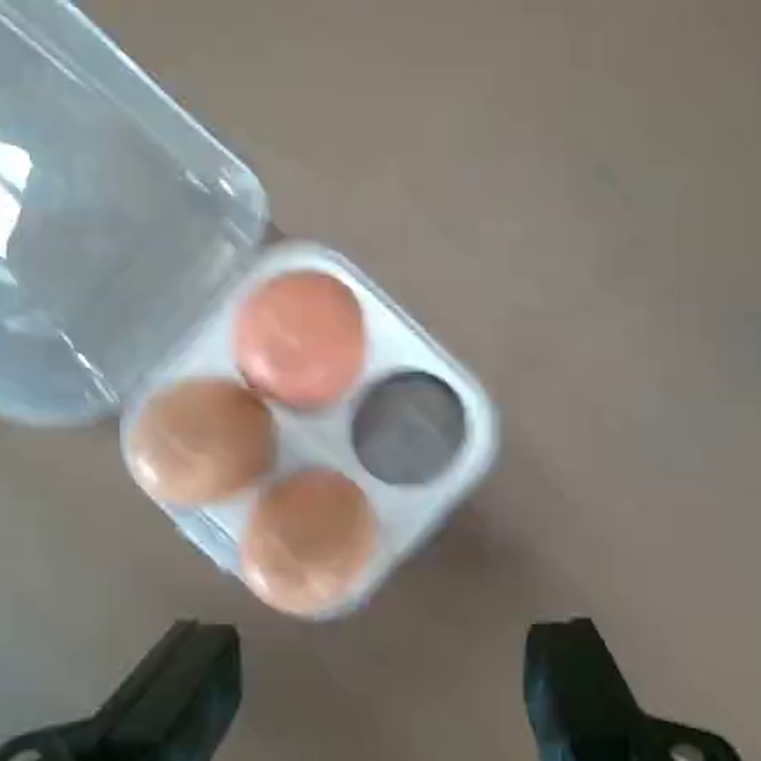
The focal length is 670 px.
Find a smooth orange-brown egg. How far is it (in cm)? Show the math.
Position in the image: (299, 338)
Opposite edges: (233, 339), (364, 339)
Span in pixels = 364 − 233 = 131 px
Real span ≈ 4.0 cm
Distance from the camera = focal length × real span / span in pixels = 670 × 4.0 / 131 = 20.5 cm
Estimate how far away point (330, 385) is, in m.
0.200
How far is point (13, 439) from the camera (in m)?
0.256
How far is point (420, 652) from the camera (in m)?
0.265
